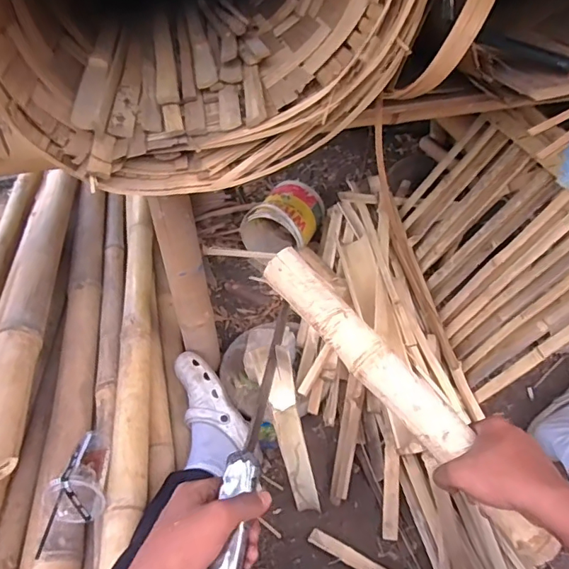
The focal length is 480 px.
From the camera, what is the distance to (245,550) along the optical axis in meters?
0.42

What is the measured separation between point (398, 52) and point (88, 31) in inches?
22.58

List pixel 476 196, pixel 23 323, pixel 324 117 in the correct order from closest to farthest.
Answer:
pixel 324 117 < pixel 23 323 < pixel 476 196

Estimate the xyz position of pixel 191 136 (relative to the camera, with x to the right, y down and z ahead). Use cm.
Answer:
(-10.9, -17.3, 56.6)

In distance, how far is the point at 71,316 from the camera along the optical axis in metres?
1.05

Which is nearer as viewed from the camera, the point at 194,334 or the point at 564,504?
the point at 564,504

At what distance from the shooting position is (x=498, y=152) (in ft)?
3.33

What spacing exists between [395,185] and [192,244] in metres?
0.67

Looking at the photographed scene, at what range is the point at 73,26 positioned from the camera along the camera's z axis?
0.77 meters

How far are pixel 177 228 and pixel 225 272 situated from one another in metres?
0.53

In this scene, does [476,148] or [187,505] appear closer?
[187,505]

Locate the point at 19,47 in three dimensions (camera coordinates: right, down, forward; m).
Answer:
(-0.306, -0.274, 0.561)

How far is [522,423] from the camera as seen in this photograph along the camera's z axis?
3.312 feet

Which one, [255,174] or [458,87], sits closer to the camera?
[255,174]

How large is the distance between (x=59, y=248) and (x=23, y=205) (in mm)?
263

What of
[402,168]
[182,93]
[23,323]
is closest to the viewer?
[182,93]

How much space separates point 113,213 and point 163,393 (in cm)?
56.5

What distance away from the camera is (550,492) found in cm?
40.9

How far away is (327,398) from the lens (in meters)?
1.00

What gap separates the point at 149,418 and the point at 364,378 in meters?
0.52

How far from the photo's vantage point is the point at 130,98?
652mm

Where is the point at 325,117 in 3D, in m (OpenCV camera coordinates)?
(0.044, -0.181, 0.526)

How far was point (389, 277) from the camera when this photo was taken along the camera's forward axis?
103.3 cm
